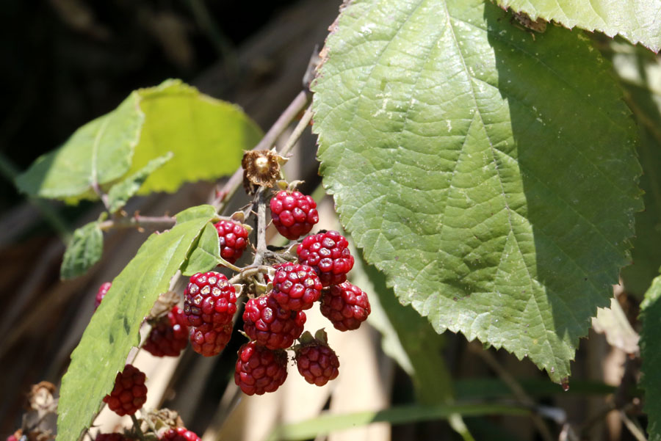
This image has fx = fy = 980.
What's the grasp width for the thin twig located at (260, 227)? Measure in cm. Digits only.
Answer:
0.2
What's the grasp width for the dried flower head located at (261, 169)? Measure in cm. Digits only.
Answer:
1.0
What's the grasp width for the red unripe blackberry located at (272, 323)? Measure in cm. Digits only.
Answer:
1.3
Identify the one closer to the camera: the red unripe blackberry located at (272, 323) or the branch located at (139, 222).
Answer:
red unripe blackberry
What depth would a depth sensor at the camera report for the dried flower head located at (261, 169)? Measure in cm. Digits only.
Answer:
22.3
